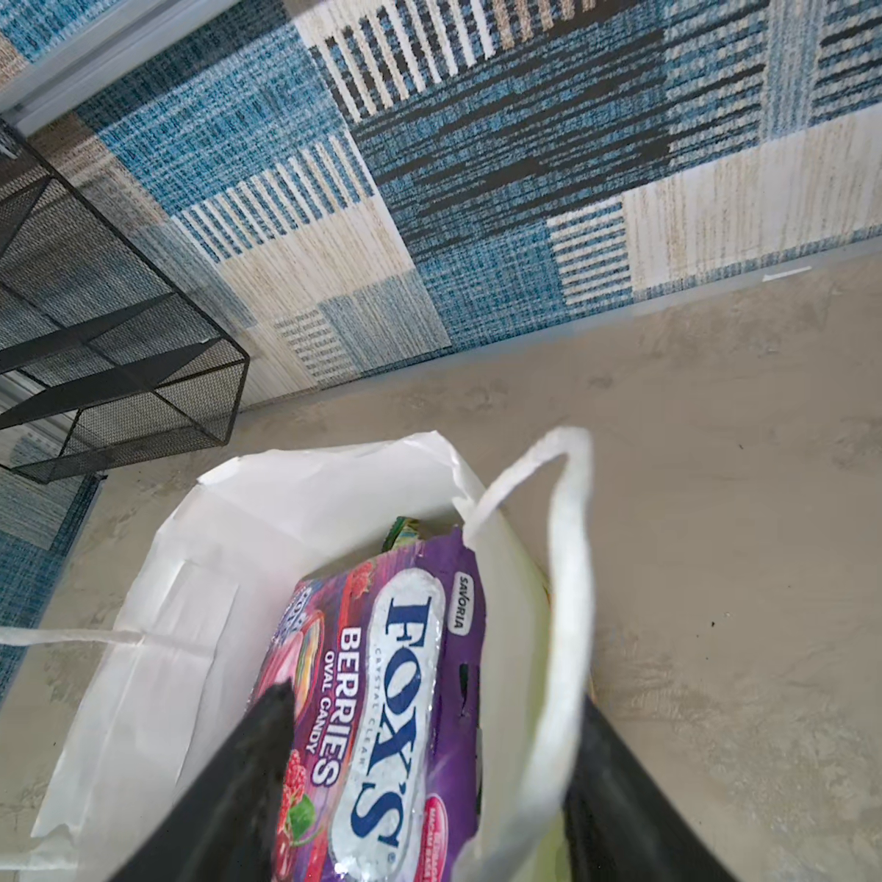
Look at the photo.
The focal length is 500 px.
Input: Say whether the arm needs to shift left or right to align with the purple packet.
Options: left | right
Output: left
